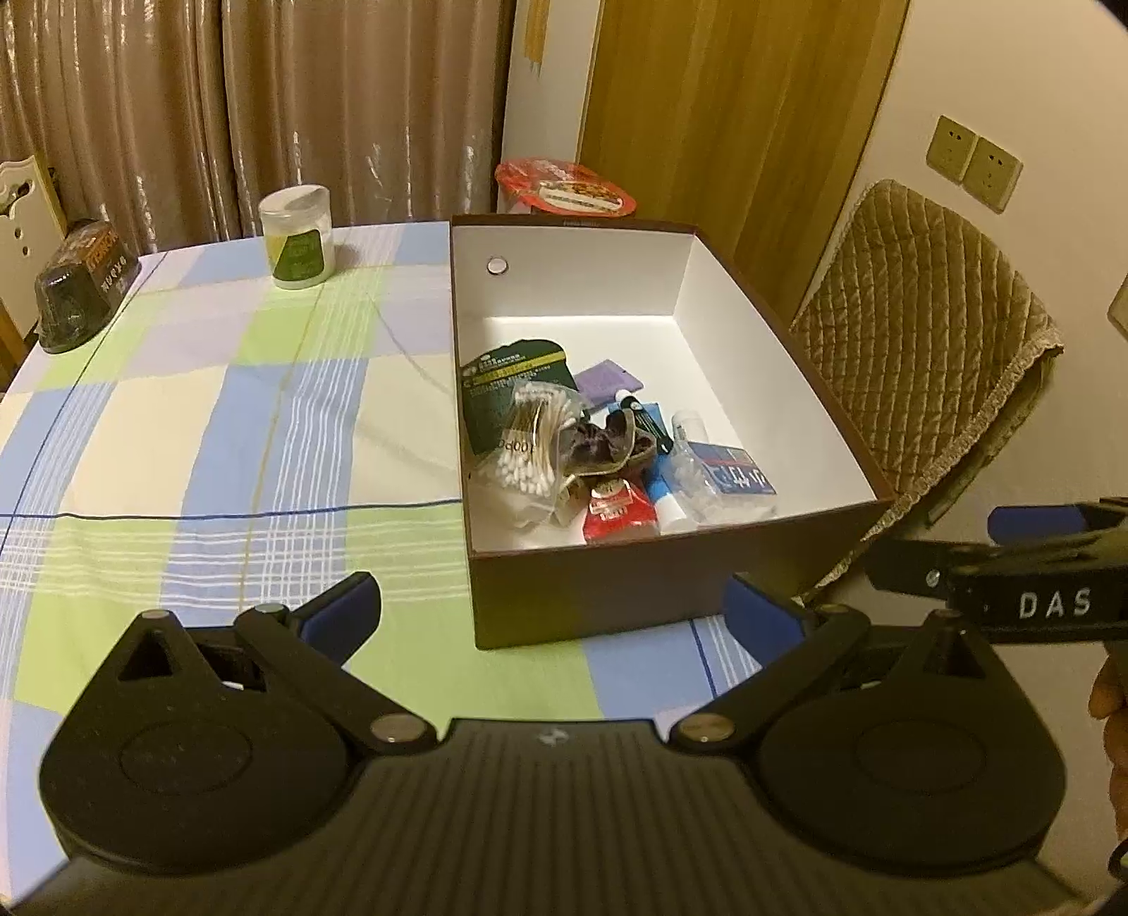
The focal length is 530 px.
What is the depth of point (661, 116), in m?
0.62
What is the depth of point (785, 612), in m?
0.10
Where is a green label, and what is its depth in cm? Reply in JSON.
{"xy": [299, 262], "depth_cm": 50.8}
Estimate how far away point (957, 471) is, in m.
0.59
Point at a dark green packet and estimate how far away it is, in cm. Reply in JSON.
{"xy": [491, 376], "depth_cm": 41.8}
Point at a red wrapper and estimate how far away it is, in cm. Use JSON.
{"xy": [620, 513], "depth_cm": 35.2}
